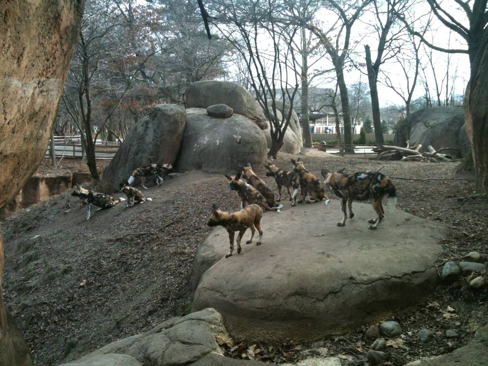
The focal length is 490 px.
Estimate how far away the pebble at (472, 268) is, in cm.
570.0
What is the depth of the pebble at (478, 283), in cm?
500.0
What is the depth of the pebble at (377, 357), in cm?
400.0
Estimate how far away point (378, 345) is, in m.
3.958
